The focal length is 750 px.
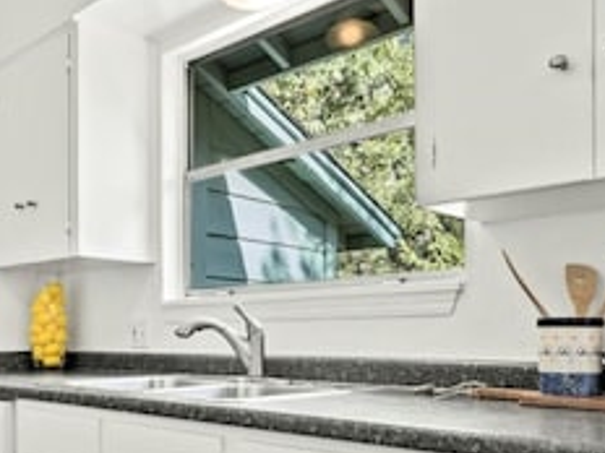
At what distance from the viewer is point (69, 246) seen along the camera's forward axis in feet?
8.32

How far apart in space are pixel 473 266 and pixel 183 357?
1148 mm

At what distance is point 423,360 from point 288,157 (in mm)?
917

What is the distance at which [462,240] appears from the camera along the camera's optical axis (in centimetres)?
194

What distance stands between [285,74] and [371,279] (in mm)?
817

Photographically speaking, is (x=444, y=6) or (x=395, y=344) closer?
(x=444, y=6)

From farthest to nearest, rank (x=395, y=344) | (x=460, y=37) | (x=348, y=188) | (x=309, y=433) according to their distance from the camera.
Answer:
(x=348, y=188), (x=395, y=344), (x=460, y=37), (x=309, y=433)

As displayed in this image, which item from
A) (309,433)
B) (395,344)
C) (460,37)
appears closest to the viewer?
(309,433)

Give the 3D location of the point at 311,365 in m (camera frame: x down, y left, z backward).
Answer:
(0.40, -0.02, -2.06)

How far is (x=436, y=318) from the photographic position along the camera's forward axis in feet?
5.94

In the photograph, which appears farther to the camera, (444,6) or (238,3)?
(238,3)

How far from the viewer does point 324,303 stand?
6.93 ft

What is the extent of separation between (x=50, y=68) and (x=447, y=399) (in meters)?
1.91

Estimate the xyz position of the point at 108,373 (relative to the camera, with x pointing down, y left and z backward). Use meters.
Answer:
(0.56, 0.73, -2.75)

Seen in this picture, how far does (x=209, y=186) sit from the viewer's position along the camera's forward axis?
105 inches

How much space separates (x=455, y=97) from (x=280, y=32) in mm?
1171

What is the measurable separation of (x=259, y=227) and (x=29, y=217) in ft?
2.87

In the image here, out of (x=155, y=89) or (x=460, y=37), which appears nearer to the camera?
(x=460, y=37)

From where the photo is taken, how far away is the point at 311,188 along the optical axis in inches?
94.5

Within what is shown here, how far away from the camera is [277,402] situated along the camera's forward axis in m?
1.51

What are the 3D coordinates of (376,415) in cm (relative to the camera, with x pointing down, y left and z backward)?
(32, -13, -124)

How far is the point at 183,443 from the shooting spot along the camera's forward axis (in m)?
1.47

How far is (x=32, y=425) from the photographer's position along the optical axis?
1.92m
